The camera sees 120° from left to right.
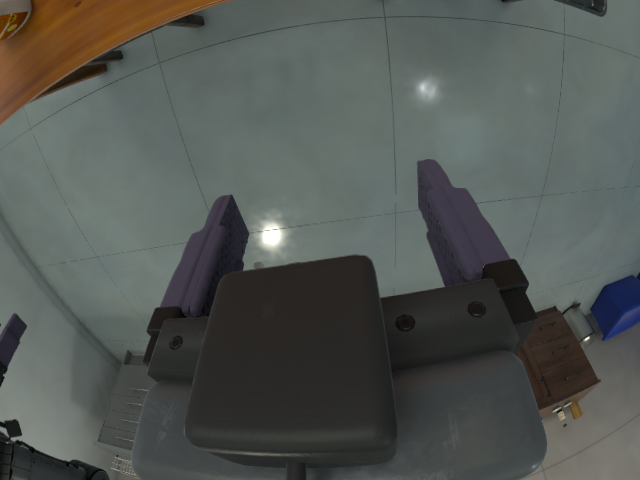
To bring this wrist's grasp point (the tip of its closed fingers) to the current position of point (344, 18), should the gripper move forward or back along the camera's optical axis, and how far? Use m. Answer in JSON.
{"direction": "forward", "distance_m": 0.735}

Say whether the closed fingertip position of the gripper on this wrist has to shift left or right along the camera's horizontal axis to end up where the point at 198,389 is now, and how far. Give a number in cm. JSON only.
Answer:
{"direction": "left", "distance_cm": 2.2}

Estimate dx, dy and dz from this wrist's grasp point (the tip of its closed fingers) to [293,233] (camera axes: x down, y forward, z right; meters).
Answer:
(-0.010, 1.314, -0.132)

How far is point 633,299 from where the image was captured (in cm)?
168.6

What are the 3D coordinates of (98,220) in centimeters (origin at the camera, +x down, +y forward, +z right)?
(-10.7, 136.7, -121.4)

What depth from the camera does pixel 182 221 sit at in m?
1.402

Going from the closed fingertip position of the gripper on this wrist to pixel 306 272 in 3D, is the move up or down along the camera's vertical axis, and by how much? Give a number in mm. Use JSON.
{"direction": "down", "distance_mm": 27}

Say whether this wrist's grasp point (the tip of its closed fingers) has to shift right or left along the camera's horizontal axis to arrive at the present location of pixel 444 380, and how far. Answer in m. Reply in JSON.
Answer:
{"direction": "right", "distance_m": 0.021}

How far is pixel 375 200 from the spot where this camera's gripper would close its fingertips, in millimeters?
1250

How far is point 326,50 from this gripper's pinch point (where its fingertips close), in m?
1.052

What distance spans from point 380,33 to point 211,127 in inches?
29.68

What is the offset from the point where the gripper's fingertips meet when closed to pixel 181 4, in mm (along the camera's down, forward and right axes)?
(-298, 141, -192)

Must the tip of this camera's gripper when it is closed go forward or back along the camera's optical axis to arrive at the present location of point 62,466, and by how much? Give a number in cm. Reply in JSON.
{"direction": "forward", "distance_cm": 14.1}

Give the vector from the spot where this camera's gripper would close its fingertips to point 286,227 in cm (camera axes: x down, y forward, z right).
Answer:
(-3.8, 129.1, -16.3)

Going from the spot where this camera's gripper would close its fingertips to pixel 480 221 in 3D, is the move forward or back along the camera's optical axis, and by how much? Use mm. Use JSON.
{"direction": "back", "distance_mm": 57}

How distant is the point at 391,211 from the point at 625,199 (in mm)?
1825

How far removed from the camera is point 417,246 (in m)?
1.548

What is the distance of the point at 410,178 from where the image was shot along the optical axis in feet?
4.281

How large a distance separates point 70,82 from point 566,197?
2.424m

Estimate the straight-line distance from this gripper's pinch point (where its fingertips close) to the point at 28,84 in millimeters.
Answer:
607
